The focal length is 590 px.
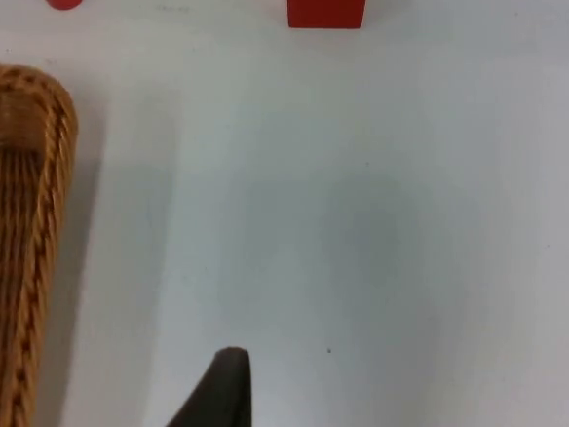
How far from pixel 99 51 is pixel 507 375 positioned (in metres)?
0.333

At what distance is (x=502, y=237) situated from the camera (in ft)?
1.202

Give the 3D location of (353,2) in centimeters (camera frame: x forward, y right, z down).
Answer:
(37.9, 4.3, -13.2)

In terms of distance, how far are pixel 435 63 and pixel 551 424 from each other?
23.3 cm

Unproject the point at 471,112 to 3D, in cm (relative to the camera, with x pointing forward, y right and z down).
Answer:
(39.0, 12.0, -6.5)

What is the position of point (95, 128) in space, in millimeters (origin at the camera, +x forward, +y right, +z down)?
(395, -125, -56)

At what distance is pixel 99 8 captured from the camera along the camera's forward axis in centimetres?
42.0

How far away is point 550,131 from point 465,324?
137mm

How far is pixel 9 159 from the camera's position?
376mm

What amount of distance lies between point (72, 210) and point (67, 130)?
0.242 feet

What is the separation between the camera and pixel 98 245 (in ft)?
1.223

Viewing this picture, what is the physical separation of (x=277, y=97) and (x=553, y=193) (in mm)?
185

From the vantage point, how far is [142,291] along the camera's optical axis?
0.364m

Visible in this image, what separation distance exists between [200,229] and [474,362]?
183 millimetres

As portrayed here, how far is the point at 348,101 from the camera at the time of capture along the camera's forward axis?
0.395 metres

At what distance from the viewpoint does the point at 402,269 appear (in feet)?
1.190

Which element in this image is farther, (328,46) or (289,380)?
(328,46)

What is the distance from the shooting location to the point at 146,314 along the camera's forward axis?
360 millimetres

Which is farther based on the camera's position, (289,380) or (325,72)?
(325,72)

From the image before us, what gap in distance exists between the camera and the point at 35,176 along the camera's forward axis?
37.4cm
